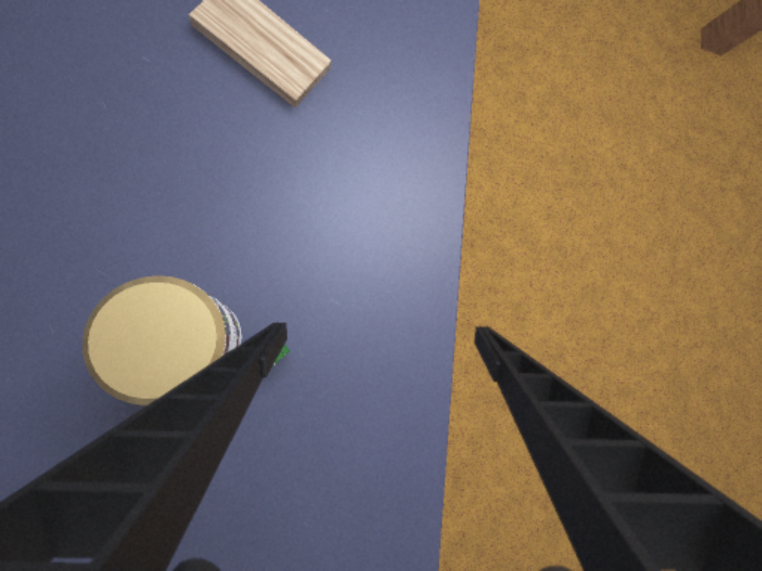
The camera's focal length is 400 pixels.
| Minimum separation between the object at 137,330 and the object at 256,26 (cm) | 18.6 centimeters |
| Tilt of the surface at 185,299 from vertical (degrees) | 89 deg |
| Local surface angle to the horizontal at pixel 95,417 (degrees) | 0 deg |
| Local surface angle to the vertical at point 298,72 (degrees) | 90 deg |
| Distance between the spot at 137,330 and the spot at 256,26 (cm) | 29.1 centimeters |
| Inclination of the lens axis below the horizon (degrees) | 73 deg |
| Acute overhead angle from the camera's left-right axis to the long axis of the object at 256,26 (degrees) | 35 deg |
